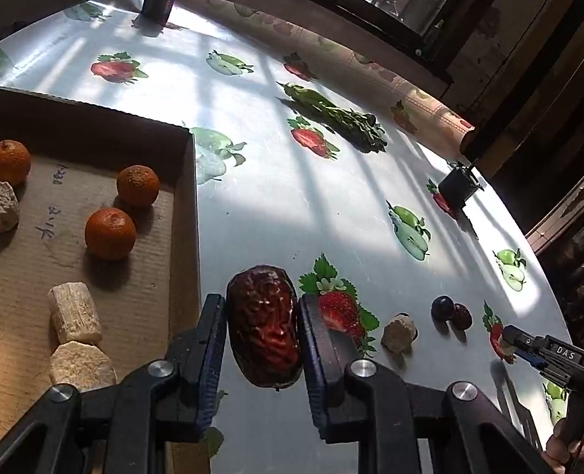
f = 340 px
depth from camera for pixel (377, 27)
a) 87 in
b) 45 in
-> b
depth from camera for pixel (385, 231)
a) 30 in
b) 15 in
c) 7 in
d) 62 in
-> b
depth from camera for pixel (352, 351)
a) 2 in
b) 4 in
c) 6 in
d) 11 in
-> b
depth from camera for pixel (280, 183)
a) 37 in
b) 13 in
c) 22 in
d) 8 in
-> b
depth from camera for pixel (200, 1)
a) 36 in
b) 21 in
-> b
